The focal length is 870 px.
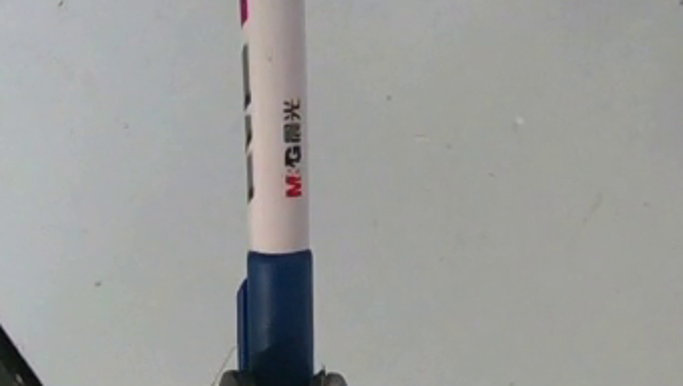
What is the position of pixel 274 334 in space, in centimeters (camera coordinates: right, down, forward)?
(-1.1, 2.2, 13.5)

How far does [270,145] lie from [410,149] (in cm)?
12.1

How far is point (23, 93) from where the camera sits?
29.0 cm

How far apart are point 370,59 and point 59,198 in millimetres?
113

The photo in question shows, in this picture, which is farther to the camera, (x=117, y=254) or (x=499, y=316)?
(x=117, y=254)

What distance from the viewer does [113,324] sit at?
27.8 cm

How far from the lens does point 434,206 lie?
9.84 inches

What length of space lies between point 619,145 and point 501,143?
0.031 meters

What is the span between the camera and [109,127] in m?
0.281

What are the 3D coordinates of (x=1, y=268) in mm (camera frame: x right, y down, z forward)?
(-117, 26, 290)

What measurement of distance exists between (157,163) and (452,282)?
10.1 cm

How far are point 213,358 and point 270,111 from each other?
15.0 centimetres

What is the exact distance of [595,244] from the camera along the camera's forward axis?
0.779ft

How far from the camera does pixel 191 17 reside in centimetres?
27.4

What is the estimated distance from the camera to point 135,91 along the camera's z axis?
27.9 cm

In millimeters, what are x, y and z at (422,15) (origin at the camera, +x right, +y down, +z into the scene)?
(23, -50, 254)

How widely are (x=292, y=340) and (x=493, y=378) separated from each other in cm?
12.3

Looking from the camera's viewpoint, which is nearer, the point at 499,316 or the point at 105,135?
the point at 499,316

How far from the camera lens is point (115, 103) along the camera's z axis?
0.920ft

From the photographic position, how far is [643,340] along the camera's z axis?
23.3cm
